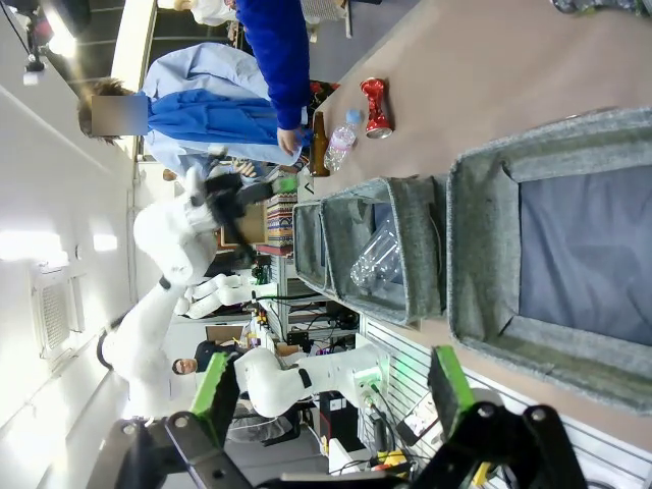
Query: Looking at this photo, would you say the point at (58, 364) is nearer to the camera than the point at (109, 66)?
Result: Yes
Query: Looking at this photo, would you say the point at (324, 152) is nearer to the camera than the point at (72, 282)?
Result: Yes
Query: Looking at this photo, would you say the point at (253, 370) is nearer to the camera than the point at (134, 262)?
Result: Yes
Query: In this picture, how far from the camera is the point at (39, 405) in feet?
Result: Approximately 6.0 ft
